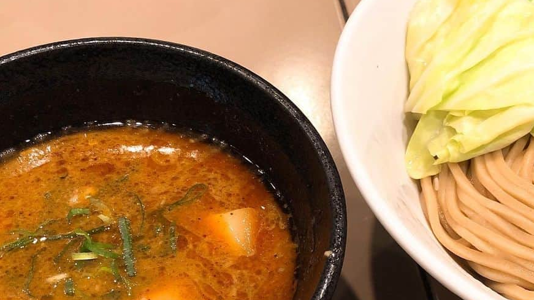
Input: What size is the chopped green onion at (127, 245) along its longest edge?
(A) 0.012 meters
(B) 0.041 meters
(C) 0.022 meters
Output: C
Input: At what distance from the camera does the chopped green onion at (127, 245) appear?
(A) 0.497 meters
(B) 0.337 meters
Output: B
